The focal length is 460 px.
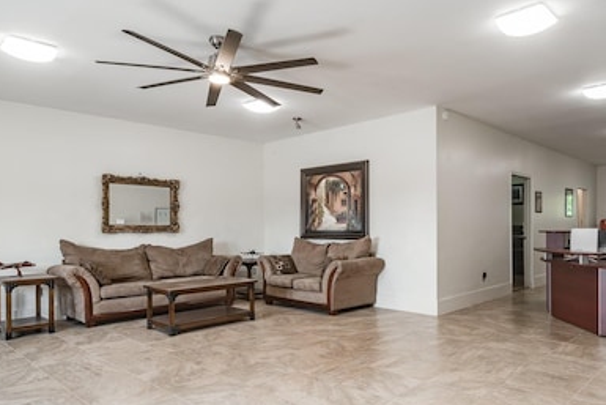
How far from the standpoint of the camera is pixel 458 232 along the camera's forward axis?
5.90 metres

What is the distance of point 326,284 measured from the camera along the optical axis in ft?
18.8

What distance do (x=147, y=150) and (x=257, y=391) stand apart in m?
4.58

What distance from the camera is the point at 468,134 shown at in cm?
608

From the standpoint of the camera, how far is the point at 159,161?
689 centimetres

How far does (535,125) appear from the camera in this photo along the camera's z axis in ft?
20.9

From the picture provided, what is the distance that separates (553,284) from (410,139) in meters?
2.52

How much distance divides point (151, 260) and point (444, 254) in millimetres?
3866

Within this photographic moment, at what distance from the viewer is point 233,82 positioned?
374cm

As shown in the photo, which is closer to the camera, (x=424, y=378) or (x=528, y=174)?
(x=424, y=378)

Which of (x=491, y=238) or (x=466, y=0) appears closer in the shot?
(x=466, y=0)

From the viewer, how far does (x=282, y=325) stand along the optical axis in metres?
5.22

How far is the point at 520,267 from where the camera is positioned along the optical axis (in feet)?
26.7

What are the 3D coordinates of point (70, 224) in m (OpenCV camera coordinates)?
(-2.91, 0.29, 6.06)

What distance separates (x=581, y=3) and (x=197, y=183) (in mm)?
5685

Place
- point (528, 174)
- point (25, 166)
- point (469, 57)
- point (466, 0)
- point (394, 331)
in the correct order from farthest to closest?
point (528, 174) > point (25, 166) > point (394, 331) > point (469, 57) > point (466, 0)

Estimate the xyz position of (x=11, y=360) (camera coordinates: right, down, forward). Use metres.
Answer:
(-2.47, 1.35, 4.10)

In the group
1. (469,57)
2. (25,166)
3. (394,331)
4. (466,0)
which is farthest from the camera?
(25,166)

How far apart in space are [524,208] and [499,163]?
151 cm

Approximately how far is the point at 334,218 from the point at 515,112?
9.43 ft

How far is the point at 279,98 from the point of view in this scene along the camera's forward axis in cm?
528

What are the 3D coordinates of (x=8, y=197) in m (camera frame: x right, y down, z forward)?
(-3.39, -0.04, 5.65)
